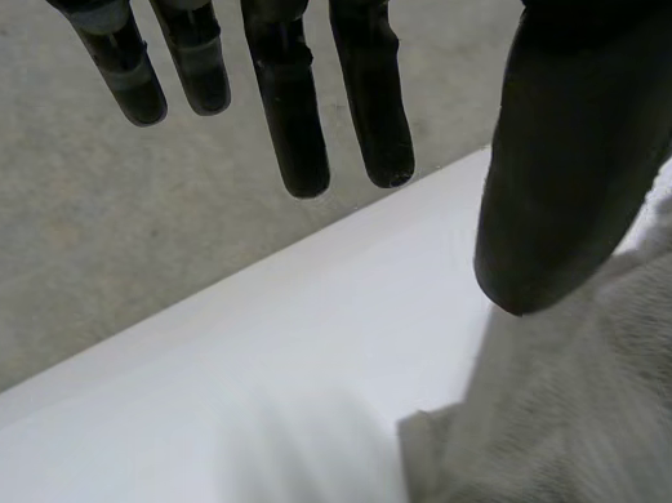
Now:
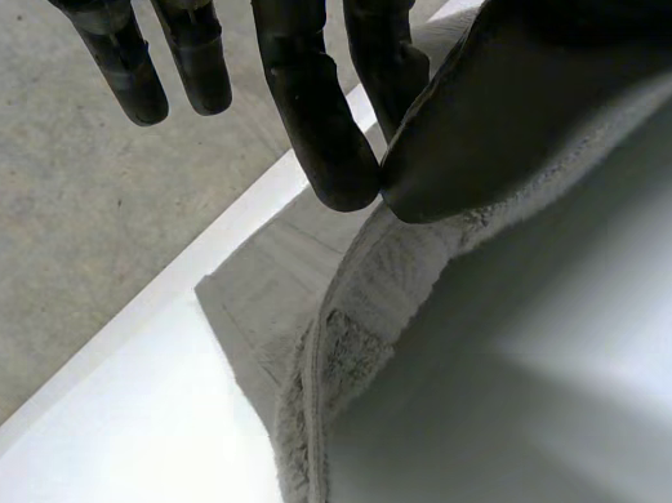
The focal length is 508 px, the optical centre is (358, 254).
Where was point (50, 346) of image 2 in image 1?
[45, 345]
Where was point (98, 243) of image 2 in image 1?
[122, 263]
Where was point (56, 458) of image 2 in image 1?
[4, 484]
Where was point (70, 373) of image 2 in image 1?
[53, 381]
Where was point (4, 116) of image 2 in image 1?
[78, 129]
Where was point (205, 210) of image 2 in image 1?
[230, 260]
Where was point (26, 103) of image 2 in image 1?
[102, 123]
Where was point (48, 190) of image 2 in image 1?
[94, 203]
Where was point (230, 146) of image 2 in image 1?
[272, 208]
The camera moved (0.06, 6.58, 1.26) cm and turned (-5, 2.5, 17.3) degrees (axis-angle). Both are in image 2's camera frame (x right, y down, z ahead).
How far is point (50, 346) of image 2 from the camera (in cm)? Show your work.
In image 1: (45, 345)
Lens distortion: small
With the camera's turn undone = (45, 345) rotated by (5, -2.5, -17.3) degrees = (56, 395)
Parallax in y = 395 - 346 = 49 px
Pixels from centre = 395 - 254 = 141 px
Depth = (focal length * move down - pixels from centre * move ahead) / parallax = (508 * 6.58 - 141 * 1.26) / 49 = (3342.64 - 177.66) / 49 = 3164.98 / 49 = 64.6 cm
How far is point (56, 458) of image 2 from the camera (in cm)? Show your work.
In image 1: (4, 484)
Lens distortion: small
With the camera's turn undone = (4, 484) rotated by (5, -2.5, -17.3) degrees = (65, 534)
Parallax in y = 534 - 458 = 76 px
Pixels from centre = 534 - 254 = 280 px
Depth = (focal length * move down - pixels from centre * move ahead) / parallax = (508 * 6.58 - 280 * 1.26) / 76 = (3342.64 - 352.8) / 76 = 2989.84 / 76 = 39.3 cm
